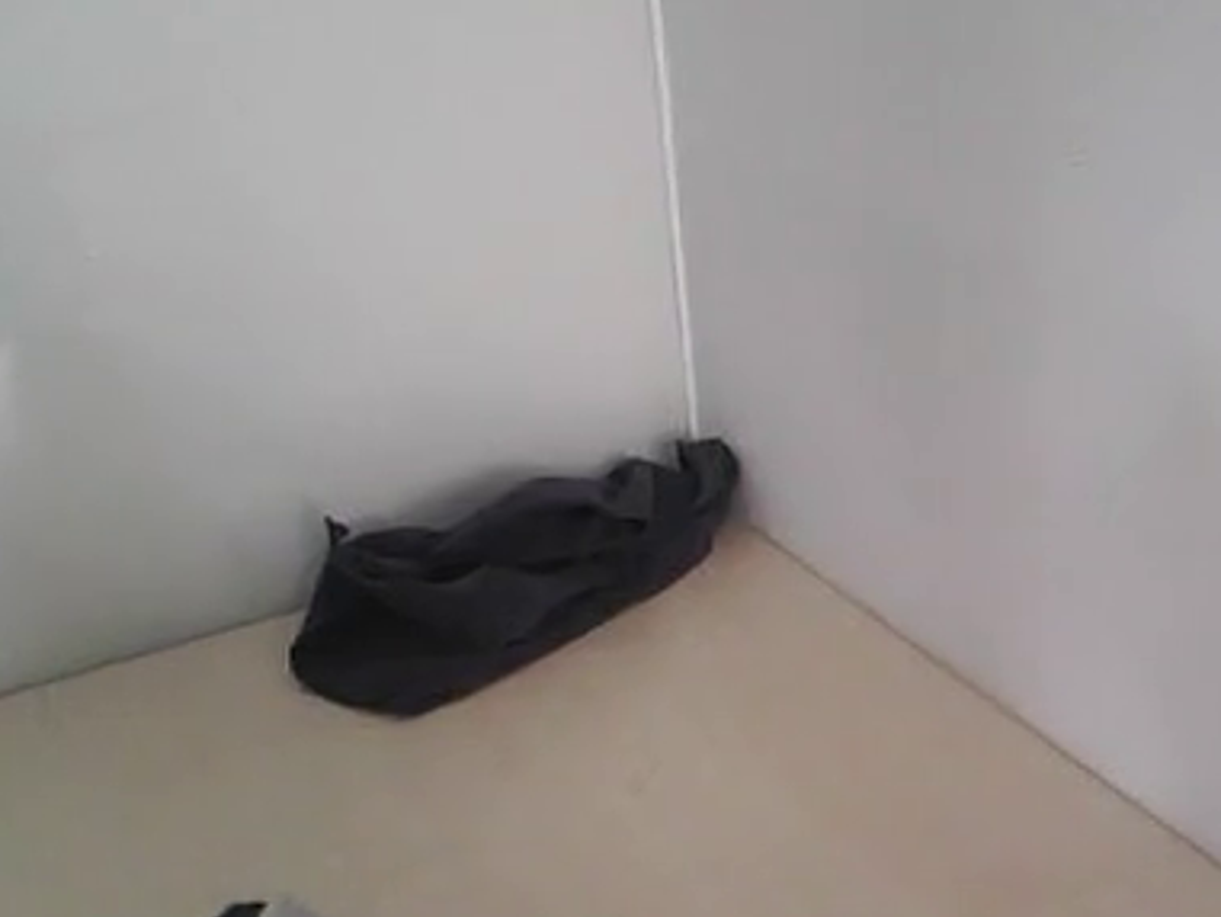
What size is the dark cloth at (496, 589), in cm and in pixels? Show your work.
Actual span: about 22.9 cm
Endpoints: (295, 636), (716, 539)
Apparent span = sqrt((716 - 295)^2 + (636 - 539)^2) = 432 px
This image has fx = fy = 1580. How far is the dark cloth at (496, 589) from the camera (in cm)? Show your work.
Distance = focal length * actual span / apparent span = 1580 * 22.9 / 432 = 83.8 cm
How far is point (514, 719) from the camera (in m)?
0.73
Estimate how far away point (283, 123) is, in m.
0.71
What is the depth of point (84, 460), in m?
0.73
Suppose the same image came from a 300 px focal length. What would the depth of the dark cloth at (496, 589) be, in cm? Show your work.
Distance = focal length * actual span / apparent span = 300 * 22.9 / 432 = 15.9 cm
